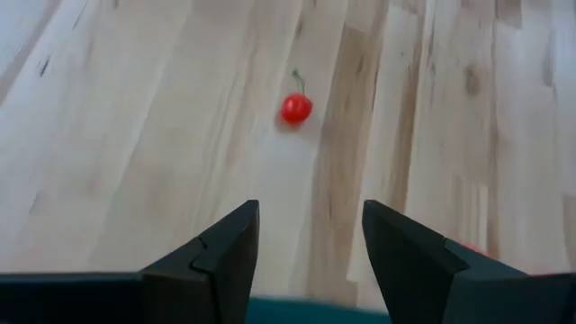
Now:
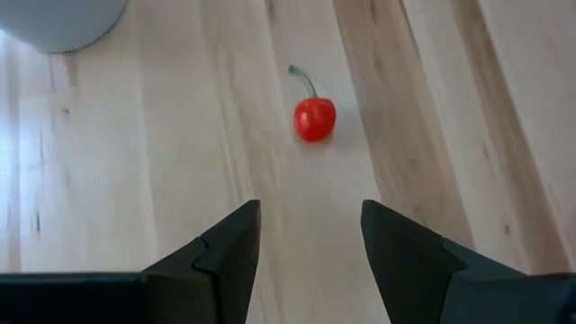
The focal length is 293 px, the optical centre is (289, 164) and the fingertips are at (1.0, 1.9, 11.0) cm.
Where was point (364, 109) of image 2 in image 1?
[326, 122]
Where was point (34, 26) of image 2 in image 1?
out of view
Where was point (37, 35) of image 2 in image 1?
out of view
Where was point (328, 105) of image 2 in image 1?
[309, 105]
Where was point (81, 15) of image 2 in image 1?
out of view
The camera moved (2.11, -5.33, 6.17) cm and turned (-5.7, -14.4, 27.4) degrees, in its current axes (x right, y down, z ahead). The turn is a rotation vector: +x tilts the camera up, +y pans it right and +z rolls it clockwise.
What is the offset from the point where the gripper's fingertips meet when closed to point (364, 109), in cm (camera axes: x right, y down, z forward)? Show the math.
Same point in image 1: (326, 122)
Lens distortion: small
Without the rotation = (326, 122) rotated by (5.7, 14.4, -27.4) degrees = (370, 58)
Disparity in y = 58 − 109 = -51 px
Pixels from centre = 58 − 164 = -106 px
Depth = (focal length × move down − pixels from centre × move ahead) / disparity = (293 × (-5.33) − (-106) × 6.17) / (-51) = (-1561.69 − (-654.02)) / (-51) = -907.67 / (-51) = 17.8 cm
Right of the camera = (x − centre x) × depth / focal length = (364 − 289) × 17.8 / 293 = 4.6 cm
Down from the camera = (y − centre y) × depth / focal length = (109 − 164) × 17.8 / 293 = -3.3 cm
Offset = (right, down, depth) − fingertips = (4.6, -3.3, 17.8) − (1.0, 1.9, 11.0) = (3.6, -5.2, 6.8) cm
Between the fingers? no
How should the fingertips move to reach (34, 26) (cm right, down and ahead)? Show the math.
Same point in image 1: out of view, so can't triangulate
Depth ≈ 17.4 cm
Right of the camera ≈ -15.4 cm
Down from the camera ≈ -8.3 cm
Offset = (right, down, depth) − fingertips = (-15.4, -8.3, 17.4) − (1.0, 1.9, 11.0) = (-16.4, -10.2, 6.4) cm
Between the fingers? no
